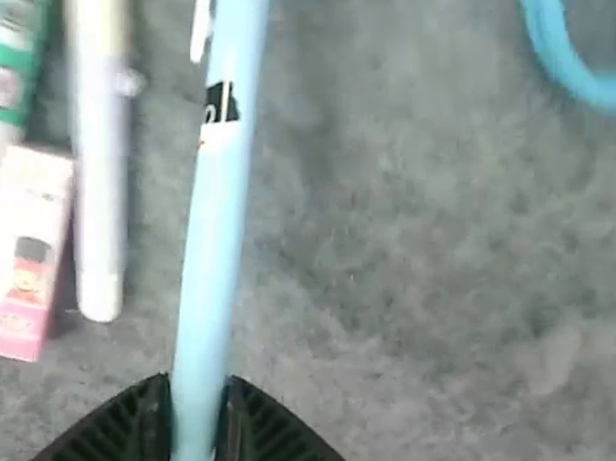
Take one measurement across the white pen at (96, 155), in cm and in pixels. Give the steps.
Physical size ≈ 1.3 cm
Endpoints: (76, 156), (127, 154)
Apparent size = √((127 − 76)² + (156 − 154)²) = 51 px
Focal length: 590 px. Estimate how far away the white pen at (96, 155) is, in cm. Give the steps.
Depth = focal length × physical size ÷ apparent size = 590 × 1.3 ÷ 51 = 15.0 cm
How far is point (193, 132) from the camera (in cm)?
16.2
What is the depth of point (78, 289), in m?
0.170
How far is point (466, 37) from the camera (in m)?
0.157
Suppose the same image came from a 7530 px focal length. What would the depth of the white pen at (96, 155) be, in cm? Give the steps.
Depth = focal length × physical size ÷ apparent size = 7530 × 1.3 ÷ 51 = 191.9 cm
